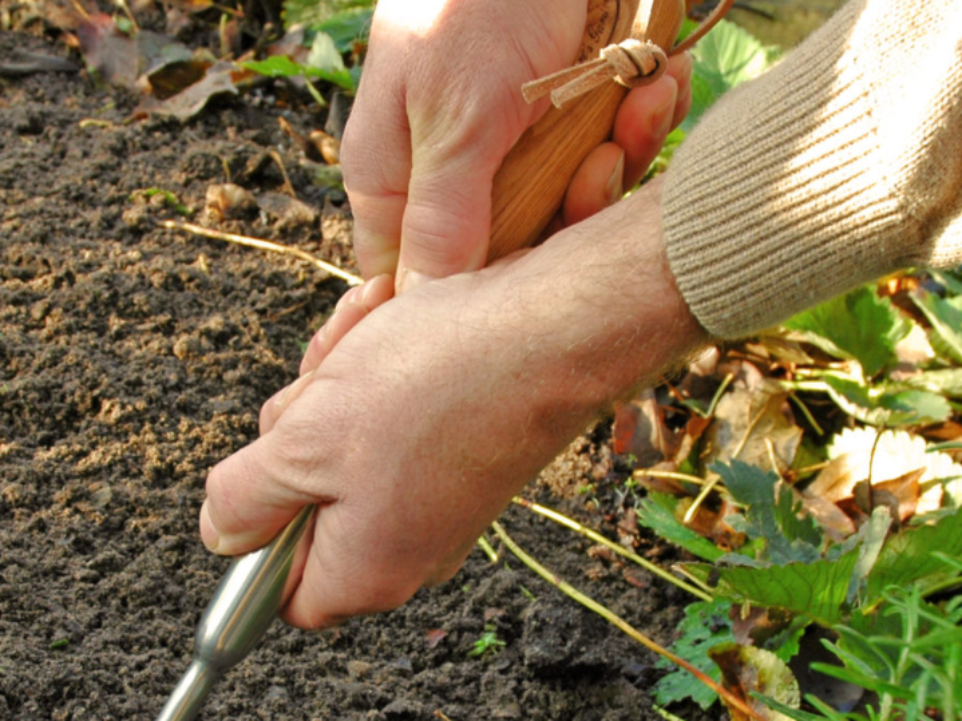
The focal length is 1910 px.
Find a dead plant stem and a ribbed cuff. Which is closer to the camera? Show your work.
Dead plant stem: pixel (662, 650), depth ≈ 60.7 cm
Ribbed cuff: pixel (782, 193), depth ≈ 46.6 cm
Comparison: 46.6 < 60.7
Answer: ribbed cuff
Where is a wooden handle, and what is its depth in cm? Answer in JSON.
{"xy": [586, 114], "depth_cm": 51.6}
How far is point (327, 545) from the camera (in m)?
0.506
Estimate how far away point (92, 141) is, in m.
0.829
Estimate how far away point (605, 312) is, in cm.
48.1
